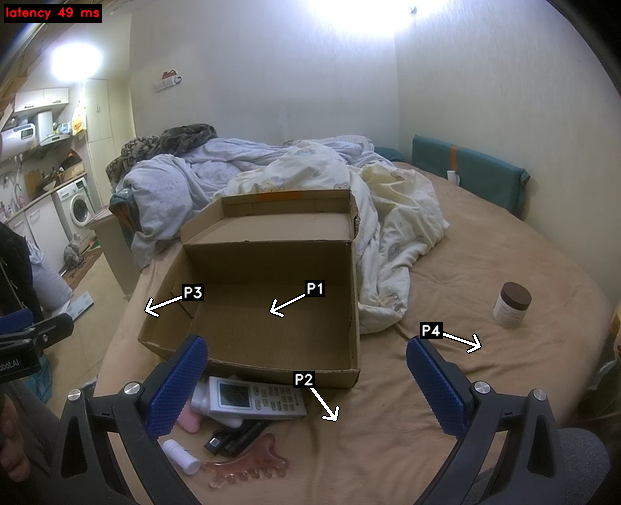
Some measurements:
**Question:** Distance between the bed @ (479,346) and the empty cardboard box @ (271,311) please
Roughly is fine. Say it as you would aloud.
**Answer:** three hundred fifty-five millimetres

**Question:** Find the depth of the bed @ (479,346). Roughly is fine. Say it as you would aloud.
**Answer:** three hundred two millimetres

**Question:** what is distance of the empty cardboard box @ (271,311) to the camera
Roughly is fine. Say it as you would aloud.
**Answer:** three hundred ninety-two millimetres

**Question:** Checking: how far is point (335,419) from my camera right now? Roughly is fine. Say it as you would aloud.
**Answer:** two hundred fifty-three millimetres

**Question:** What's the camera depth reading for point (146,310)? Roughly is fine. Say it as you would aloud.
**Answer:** four hundred twenty-five millimetres

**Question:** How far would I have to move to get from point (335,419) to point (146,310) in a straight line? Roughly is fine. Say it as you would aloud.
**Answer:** four hundred thirty-two millimetres

